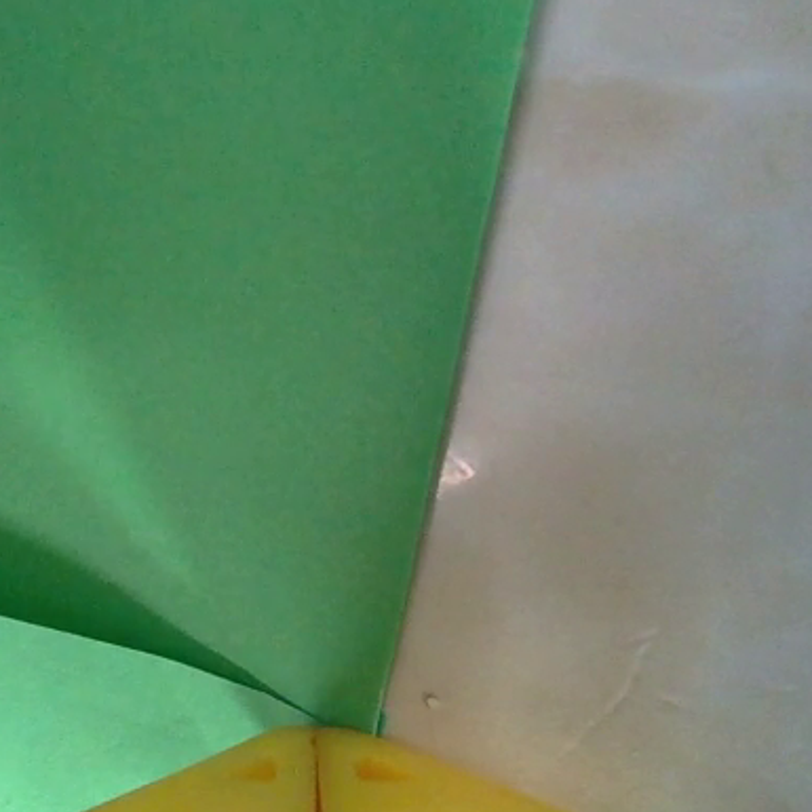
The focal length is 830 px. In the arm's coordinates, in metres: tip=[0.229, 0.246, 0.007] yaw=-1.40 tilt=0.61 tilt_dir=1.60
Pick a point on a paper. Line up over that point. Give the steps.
Paper: at (60, 258)
Going straight down, the gripper lands at: (321, 764)
Error right in the picture ≈ -0.032 m
Error up in the picture ≈ 0.053 m
Picture right, in the arm's axes = (cos(yaw), sin(yaw)) = (cos(-1.40), sin(-1.40)) = (0.170, -0.985)
Picture up, in the arm's axes = (-sin(yaw), cos(yaw)) = (0.985, 0.170)
Move = error right × picture right + error up × picture up = -0.032 × (0.170, -0.985) + 0.053 × (0.985, 0.170) = (0.047, 0.041) m
Goal = tip + move = (0.229, 0.246) + (0.047, 0.041) = (0.276, 0.287) m
Distance to move = √(0.047² + 0.041²) = 0.062 m
Lined up to begin with (within 0.02 m)? 0.062 ≥ 0.02, so no
